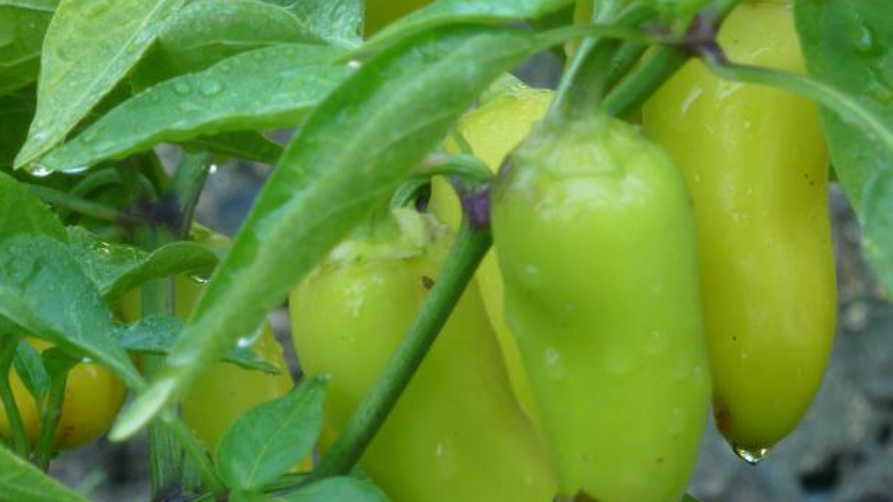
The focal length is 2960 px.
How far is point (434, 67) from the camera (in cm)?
38.2
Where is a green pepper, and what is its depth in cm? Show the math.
Pixel: (758, 225)
Edge pixels: (740, 6), (771, 444)
Size in pixels = sqrt((771 - 740)^2 + (444 - 6)^2) = 439 px
Real size: about 6.6 cm
Depth = focal length * real size / size in pixels = 2960 * 6.6 / 439 = 44.5 cm
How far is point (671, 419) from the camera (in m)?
0.423
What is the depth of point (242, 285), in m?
0.372
